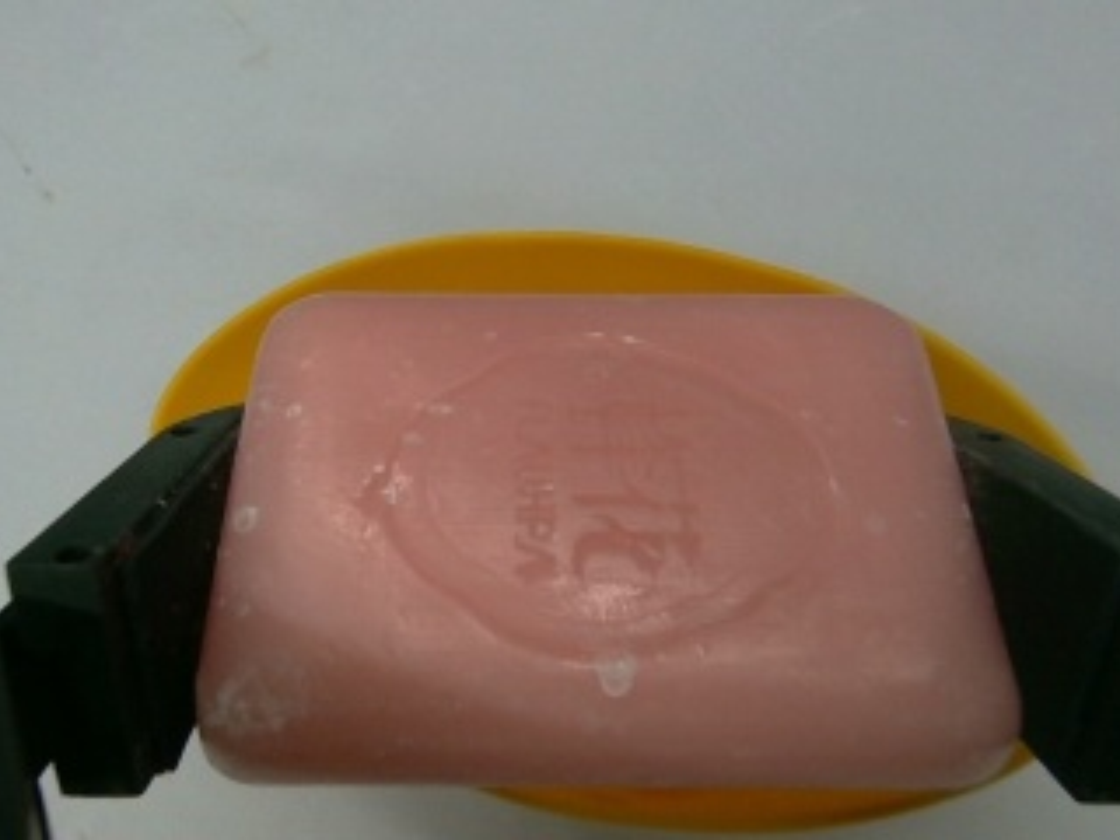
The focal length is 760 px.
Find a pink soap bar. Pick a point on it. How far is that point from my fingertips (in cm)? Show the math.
Where the fingertips would meet: at (570, 464), depth ≈ 11.2 cm
Pink soap bar: at (600, 568), depth ≈ 7.1 cm
Forward = object depth - fingertip depth = 7.1 - 11.2 = -4.1 cm
Right of the fingertips ≈ 0.0 cm
Down from the fingertips ≈ 0.7 cm
Distance = √(forward² + right² + down²) = √((-4.1)² + 0.0² + 0.7²) = 4.2 cm
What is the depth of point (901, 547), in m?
0.07
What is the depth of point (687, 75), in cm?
19.4
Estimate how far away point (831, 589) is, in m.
0.07
